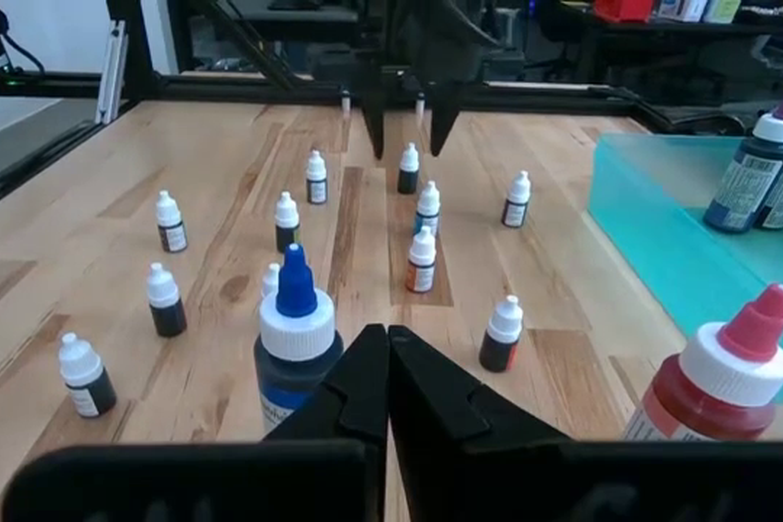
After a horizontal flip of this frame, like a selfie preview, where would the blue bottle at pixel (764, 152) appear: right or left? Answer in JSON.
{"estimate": "left"}
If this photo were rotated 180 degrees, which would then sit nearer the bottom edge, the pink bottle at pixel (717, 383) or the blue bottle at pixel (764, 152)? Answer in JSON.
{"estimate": "the blue bottle"}
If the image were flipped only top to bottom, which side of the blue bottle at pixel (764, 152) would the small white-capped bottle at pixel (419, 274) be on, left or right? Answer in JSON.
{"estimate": "left"}
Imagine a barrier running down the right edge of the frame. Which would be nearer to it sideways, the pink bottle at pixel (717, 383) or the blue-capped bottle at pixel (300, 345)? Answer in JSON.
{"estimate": "the pink bottle"}
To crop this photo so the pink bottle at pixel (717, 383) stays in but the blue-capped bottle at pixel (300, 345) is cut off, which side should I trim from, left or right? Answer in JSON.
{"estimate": "left"}
